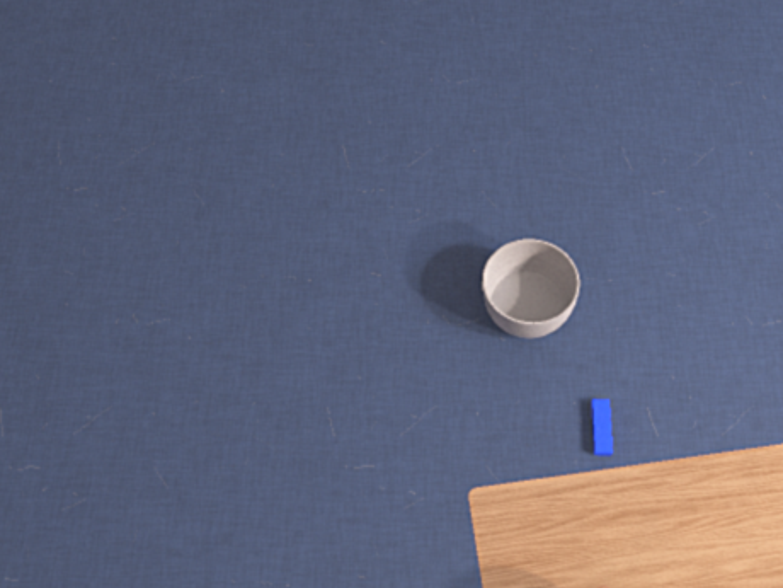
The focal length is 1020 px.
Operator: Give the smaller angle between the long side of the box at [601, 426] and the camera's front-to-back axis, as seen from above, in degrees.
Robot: 7°
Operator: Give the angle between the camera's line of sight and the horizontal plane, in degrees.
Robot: 62°
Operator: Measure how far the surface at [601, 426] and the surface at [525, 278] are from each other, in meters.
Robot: 0.203 m
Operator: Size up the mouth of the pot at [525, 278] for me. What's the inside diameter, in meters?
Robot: 0.104 m
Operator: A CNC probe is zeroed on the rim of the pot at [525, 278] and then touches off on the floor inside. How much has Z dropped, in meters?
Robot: 0.054 m
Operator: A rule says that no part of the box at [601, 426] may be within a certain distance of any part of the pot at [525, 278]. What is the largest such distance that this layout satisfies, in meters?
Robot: 0.089 m
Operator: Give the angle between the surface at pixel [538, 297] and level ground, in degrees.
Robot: 0°
